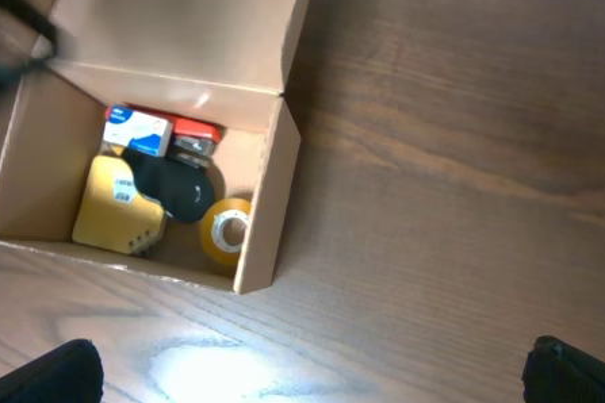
Q: Using camera axes x right, y down, z forward, what displacement in metres would take the gripper's fingertips to the white barcode label?
A: (-0.160, -0.061, 0.289)
Q: What are the components, in metres, of the vector that starts at the fingertips and ends at the yellow roll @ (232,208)? Use camera axes x right, y down, z forward.
A: (-0.062, -0.038, 0.272)
